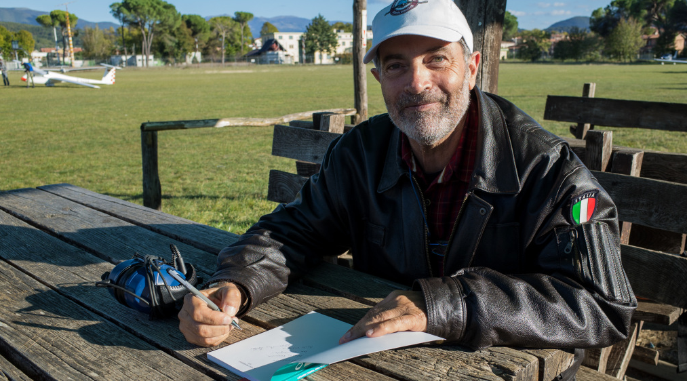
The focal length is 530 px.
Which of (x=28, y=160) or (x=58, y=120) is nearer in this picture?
(x=28, y=160)

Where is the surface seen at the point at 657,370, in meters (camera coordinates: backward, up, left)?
(-3.25, -1.10, -1.91)

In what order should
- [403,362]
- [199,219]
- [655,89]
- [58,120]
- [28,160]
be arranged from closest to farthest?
[403,362]
[199,219]
[28,160]
[58,120]
[655,89]

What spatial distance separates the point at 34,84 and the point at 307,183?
4326cm

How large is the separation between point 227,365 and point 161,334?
0.33 meters

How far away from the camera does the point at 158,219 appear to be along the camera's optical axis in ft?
9.17

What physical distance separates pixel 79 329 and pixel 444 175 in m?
1.30

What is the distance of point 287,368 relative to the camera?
130 cm

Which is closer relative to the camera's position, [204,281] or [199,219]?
[204,281]

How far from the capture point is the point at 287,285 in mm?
1923

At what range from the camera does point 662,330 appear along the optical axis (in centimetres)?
374

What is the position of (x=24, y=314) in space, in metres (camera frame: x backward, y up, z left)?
(-1.71, -0.40, 1.02)

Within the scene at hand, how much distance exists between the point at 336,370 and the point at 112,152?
11319 mm

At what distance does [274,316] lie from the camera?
66.3 inches

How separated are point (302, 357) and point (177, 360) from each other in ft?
1.11

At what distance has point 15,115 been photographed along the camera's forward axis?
61.0ft

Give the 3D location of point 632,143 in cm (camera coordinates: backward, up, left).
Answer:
(-1068, 94, -578)

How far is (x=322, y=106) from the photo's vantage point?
19040mm

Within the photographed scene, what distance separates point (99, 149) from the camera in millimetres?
11798

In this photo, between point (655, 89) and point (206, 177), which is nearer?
point (206, 177)

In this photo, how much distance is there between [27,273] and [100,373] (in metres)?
0.97

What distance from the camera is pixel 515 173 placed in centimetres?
171

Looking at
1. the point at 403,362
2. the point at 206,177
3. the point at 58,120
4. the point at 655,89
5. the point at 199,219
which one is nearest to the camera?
the point at 403,362
